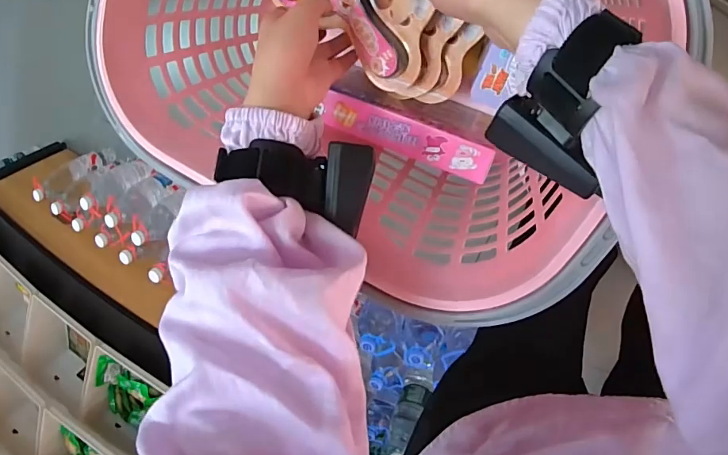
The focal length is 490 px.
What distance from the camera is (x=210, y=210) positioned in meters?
0.27

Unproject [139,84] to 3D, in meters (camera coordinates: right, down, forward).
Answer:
(-0.194, -0.113, 0.369)

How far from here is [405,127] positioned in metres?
0.42

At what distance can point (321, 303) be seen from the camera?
24.5cm

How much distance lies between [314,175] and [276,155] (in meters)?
0.03

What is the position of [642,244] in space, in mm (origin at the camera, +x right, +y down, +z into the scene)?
(99, 8, 155)

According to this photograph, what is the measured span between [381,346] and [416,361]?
9.4cm

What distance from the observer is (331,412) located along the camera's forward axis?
23.1 centimetres

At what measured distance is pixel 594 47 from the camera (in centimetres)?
18.5

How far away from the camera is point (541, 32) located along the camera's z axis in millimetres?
192

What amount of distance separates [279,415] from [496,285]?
0.557 feet

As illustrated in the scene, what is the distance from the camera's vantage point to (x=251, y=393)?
0.23 meters

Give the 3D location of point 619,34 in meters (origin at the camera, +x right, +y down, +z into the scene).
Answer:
(0.109, -0.082, 0.177)

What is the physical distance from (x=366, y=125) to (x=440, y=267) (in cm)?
15.0

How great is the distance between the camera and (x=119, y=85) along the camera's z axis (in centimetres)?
34.9

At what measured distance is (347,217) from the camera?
0.32 metres
